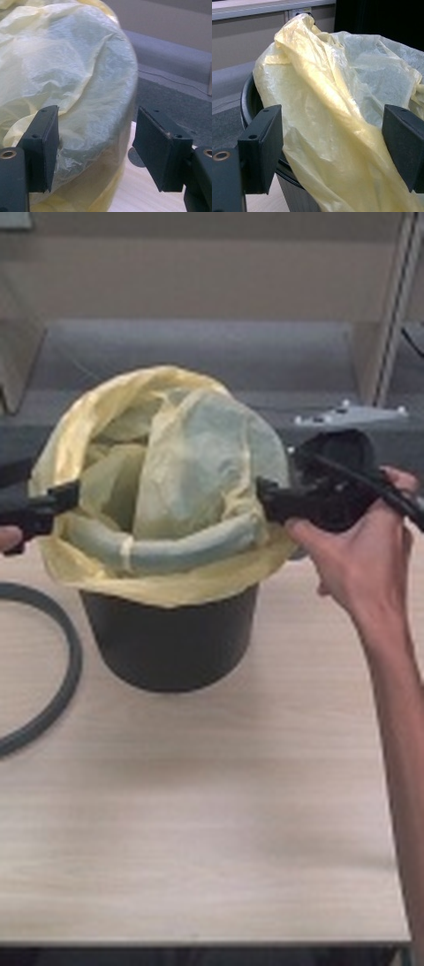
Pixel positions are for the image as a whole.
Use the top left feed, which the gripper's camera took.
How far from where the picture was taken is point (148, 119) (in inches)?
3.65

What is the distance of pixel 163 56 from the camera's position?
196.9cm

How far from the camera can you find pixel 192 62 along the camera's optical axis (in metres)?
1.955

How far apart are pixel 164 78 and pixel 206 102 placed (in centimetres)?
36.8

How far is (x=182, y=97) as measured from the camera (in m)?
1.561

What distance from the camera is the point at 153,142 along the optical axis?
3.50 inches

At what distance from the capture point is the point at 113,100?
141 mm

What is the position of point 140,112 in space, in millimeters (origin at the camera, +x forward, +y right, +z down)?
(102, 17, 3)

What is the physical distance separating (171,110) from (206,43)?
1.696 ft

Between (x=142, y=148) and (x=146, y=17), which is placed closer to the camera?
(x=142, y=148)

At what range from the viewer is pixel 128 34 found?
87.08 inches

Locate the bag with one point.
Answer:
[48, 66]

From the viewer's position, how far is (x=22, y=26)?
190mm

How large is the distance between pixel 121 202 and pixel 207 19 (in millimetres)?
1358

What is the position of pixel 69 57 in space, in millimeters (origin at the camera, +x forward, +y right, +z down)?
(172, -34, -45)

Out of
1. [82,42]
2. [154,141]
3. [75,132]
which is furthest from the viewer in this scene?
[82,42]

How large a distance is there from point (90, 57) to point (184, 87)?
1619 millimetres

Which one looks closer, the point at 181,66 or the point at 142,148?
the point at 142,148
